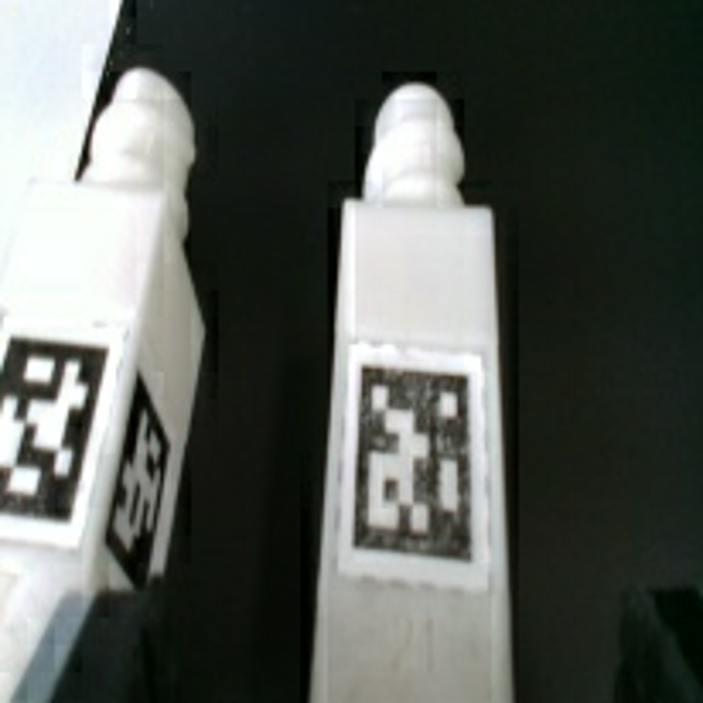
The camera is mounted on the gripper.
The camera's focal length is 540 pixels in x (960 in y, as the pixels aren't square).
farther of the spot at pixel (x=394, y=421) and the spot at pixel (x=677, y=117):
spot at pixel (x=677, y=117)
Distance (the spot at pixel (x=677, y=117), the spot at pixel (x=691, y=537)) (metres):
0.07
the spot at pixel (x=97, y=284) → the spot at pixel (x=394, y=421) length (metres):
0.06
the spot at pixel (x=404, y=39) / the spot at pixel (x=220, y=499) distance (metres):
0.10
